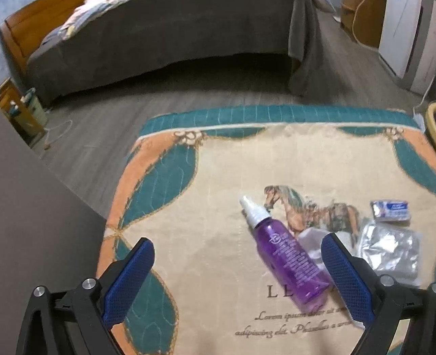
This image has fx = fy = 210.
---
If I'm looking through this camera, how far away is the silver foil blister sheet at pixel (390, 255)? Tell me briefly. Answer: Depth: 0.151 m.
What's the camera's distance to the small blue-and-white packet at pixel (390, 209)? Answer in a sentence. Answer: The camera is 0.179 m from the small blue-and-white packet at pixel (390, 209).
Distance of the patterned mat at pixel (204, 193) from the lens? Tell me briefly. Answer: Close to 0.252 m.
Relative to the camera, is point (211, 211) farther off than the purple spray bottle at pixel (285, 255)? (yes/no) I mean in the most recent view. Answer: yes
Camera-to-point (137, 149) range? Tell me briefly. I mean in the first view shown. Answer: 0.314 m, roughly.
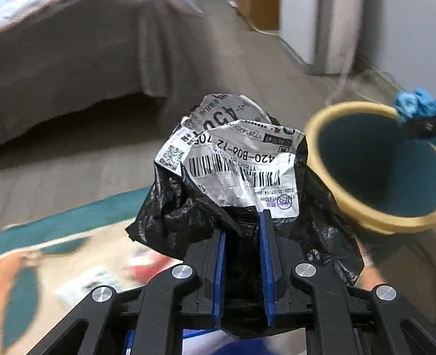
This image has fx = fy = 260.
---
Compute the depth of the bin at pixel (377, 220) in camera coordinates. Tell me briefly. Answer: Close to 0.255 m.
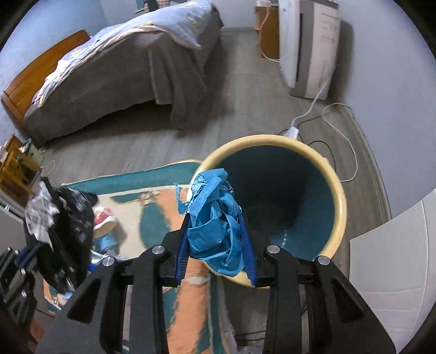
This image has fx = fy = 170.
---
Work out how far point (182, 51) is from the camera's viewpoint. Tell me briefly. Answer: 0.547 m from the camera.
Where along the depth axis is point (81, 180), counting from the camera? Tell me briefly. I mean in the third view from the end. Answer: Approximately 0.655 m.
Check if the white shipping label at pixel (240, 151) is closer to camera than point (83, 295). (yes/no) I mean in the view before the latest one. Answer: yes
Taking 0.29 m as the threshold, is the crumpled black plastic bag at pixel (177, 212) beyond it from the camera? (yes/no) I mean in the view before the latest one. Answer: no
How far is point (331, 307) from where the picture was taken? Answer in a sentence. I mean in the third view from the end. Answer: I'd estimate 0.149 m.
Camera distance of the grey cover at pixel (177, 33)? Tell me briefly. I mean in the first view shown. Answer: About 0.678 m from the camera.
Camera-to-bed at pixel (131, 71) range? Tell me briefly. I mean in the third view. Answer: 0.540 m.
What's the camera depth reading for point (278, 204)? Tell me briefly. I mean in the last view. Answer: 0.428 m or so.
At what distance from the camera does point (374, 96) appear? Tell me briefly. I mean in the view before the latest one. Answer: Maybe 0.863 m.
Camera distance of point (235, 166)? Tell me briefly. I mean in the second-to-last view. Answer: 0.132 m, roughly.
